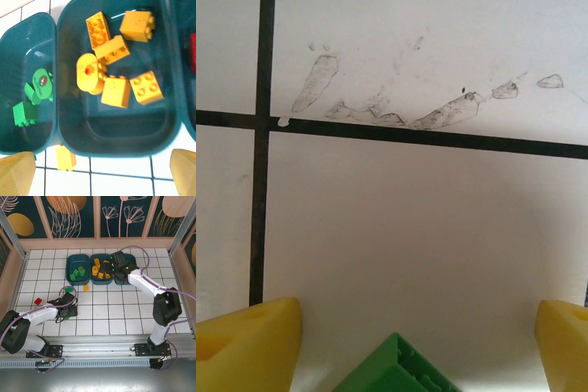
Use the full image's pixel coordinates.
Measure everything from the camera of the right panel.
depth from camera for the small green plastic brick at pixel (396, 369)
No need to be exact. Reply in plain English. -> Along the camera's viewing axis, the small green plastic brick at pixel (396, 369) is 8 cm out.
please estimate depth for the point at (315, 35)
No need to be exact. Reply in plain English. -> The camera sees the point at (315, 35) at a depth of 9 cm.
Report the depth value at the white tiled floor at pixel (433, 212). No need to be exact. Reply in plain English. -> The distance between the lens and the white tiled floor at pixel (433, 212) is 9 cm.
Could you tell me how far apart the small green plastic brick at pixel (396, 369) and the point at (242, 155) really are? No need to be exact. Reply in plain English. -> The small green plastic brick at pixel (396, 369) and the point at (242, 155) are 7 cm apart.
